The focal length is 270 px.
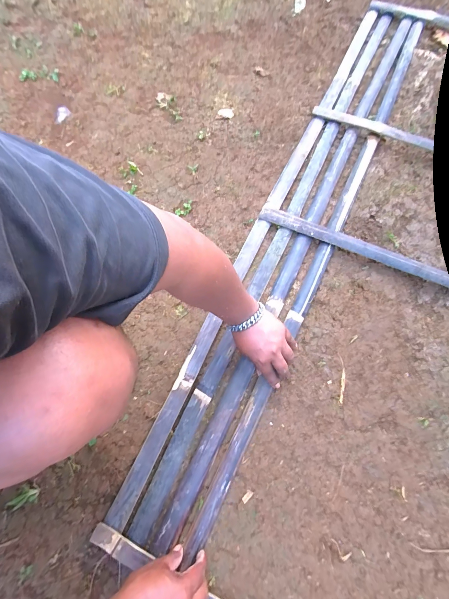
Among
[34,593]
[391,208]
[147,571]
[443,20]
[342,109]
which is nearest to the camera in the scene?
[147,571]

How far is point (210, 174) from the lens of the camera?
2.191 ft

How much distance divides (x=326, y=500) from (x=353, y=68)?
102.4 centimetres

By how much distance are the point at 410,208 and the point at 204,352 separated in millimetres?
560

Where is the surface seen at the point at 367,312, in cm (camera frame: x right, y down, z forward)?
(29.1, 2.6, 55.7)

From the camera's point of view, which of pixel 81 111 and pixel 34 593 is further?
pixel 81 111

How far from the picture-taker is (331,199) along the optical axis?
631 millimetres

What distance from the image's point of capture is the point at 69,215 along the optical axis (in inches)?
6.27

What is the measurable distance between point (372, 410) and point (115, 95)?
39.03 inches

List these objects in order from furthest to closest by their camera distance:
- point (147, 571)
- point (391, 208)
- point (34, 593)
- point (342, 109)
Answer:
point (342, 109) → point (391, 208) → point (34, 593) → point (147, 571)

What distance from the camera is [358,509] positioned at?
0.467m

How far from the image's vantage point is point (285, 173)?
2.141 feet

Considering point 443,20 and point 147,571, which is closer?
point 147,571

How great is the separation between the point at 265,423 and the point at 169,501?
8.35 inches

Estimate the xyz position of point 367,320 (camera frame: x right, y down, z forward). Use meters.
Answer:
(0.288, 0.043, 0.553)

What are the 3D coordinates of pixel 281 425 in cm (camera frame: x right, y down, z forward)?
(10.4, 23.0, 49.9)

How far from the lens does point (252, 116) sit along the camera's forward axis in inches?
28.06

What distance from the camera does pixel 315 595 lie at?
43.1 cm

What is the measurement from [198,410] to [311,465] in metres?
0.224

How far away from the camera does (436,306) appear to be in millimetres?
556

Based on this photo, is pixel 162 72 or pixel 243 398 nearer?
pixel 243 398

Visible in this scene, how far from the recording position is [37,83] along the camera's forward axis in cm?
78.5

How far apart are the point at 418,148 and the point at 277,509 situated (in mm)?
846
